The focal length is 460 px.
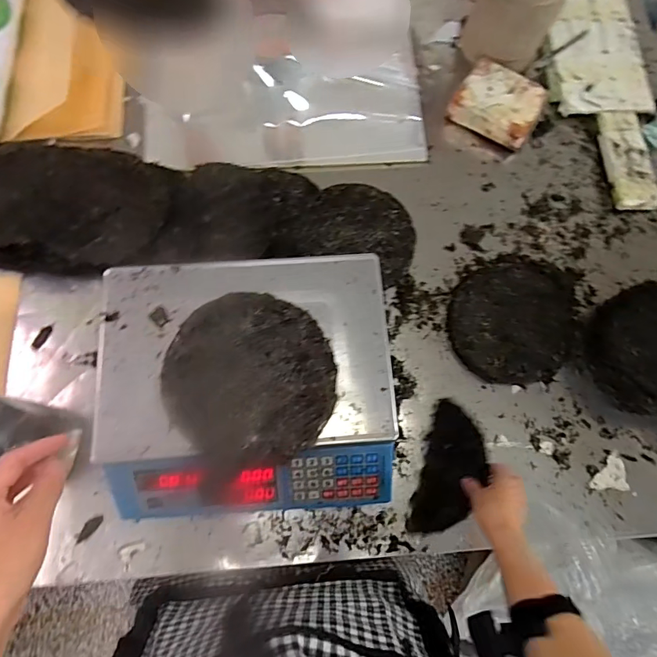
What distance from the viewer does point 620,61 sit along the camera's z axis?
3.087 ft

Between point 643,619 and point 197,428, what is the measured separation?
1.024 metres

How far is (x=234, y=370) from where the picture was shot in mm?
510

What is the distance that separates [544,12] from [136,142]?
2.557 feet

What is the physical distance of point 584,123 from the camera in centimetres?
90.4

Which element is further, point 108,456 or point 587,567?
point 587,567

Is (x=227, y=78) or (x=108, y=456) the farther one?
(x=227, y=78)

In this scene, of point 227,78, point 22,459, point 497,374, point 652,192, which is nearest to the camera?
point 22,459

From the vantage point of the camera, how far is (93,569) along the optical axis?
0.635 metres

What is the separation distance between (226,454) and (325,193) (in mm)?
496

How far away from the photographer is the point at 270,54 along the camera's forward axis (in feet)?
2.927

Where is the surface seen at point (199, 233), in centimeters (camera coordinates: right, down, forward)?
(-20.0, -14.7, 70.9)

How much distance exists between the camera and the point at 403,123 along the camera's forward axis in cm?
85.1

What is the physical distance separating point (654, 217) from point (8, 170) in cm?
112.6

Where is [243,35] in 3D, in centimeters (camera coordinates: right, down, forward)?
(-16.5, -56.8, 88.6)

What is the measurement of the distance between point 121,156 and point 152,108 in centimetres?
19.8

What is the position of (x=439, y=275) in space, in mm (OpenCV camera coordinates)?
(190, -90, 783)

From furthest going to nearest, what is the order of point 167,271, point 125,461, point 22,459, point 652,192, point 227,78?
point 227,78 > point 652,192 > point 167,271 > point 125,461 > point 22,459

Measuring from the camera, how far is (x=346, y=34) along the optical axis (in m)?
0.924

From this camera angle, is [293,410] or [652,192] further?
[652,192]

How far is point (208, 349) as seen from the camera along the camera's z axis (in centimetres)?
51.9

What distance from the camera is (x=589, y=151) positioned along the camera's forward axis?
35.29 inches

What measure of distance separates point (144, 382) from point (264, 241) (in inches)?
12.77
